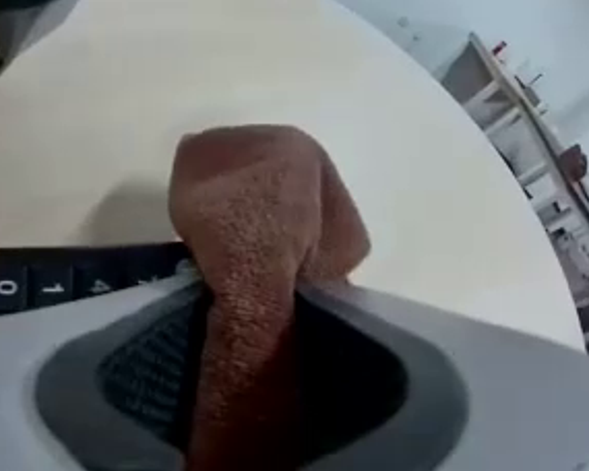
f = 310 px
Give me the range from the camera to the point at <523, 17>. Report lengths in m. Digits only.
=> 2.1
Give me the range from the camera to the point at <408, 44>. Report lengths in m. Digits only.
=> 2.6
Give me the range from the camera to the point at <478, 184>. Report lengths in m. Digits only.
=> 0.4
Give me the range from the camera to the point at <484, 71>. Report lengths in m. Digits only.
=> 2.6
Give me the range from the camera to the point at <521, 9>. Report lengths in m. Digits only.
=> 2.0
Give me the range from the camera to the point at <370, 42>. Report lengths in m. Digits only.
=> 0.4
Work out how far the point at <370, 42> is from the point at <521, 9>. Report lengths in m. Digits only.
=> 3.0
